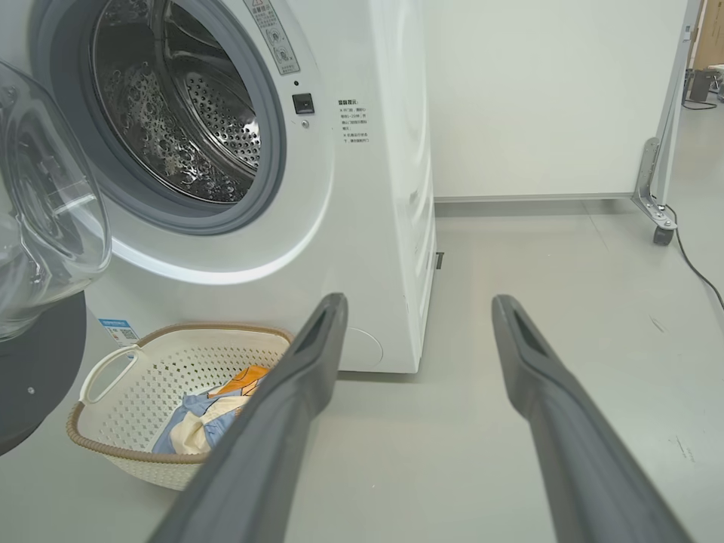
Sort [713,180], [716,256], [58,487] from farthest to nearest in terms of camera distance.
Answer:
1. [713,180]
2. [716,256]
3. [58,487]

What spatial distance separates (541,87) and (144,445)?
3.598 ft

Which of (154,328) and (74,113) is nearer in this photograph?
(74,113)

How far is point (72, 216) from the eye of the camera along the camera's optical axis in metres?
0.396

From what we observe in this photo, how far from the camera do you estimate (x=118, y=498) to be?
1.824 feet

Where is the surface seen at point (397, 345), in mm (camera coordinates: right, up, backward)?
(57, -118, -581)

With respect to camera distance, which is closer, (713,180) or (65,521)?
(65,521)

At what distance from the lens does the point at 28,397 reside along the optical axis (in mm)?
356

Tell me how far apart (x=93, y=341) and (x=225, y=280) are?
52.9 cm

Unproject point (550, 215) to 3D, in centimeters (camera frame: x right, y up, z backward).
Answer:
(57.1, 17.4, -108.2)

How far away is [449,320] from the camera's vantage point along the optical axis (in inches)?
29.84

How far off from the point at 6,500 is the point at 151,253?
1.488 feet

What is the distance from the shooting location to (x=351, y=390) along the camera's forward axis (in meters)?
0.647

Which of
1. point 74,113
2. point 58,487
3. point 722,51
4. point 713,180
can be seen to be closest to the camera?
point 74,113

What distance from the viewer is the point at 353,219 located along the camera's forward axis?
47.4cm

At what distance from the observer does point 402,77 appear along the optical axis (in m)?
0.486

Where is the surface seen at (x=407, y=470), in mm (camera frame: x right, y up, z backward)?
(64, -285, -504)

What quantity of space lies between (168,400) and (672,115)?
1262 millimetres

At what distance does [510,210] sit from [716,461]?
85.5 centimetres

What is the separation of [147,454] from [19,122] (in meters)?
0.375

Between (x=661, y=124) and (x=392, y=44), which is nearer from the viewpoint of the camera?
(x=392, y=44)

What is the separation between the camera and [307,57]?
15.88 inches

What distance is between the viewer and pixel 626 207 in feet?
3.417
